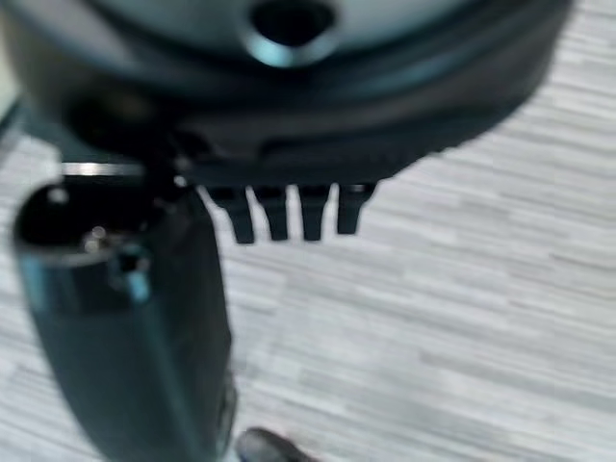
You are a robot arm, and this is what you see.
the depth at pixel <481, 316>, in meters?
0.617 m
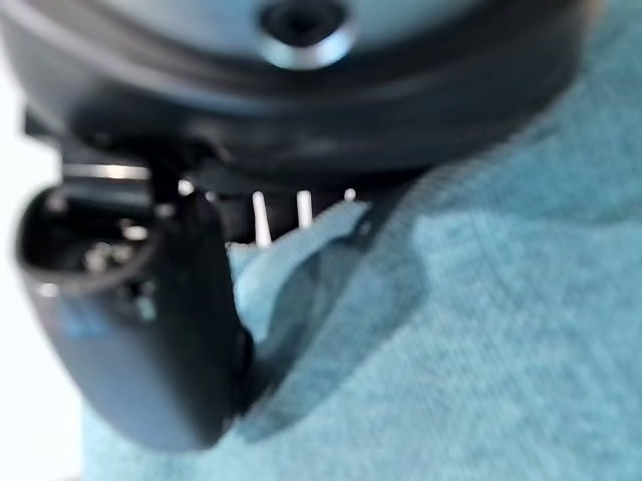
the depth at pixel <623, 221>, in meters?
0.067 m
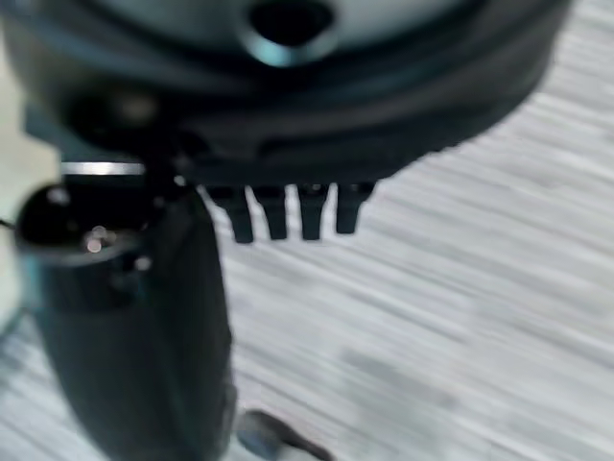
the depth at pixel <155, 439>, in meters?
0.083 m
